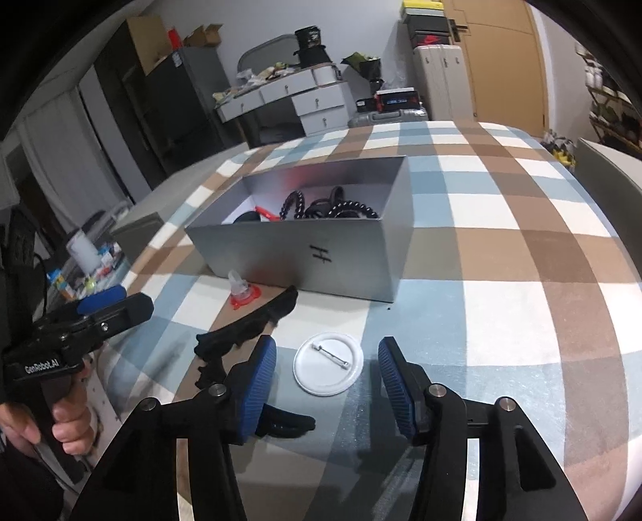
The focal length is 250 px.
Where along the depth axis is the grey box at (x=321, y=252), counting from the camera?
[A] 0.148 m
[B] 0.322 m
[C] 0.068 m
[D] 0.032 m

A

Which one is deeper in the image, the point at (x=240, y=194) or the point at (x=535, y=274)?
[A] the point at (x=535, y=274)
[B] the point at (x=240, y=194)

B

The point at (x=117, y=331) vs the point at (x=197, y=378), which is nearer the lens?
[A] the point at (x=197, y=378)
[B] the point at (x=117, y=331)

B

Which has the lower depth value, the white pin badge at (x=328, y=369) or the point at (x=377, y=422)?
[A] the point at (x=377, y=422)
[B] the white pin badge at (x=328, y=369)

A

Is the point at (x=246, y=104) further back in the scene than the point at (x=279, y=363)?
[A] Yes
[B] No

A

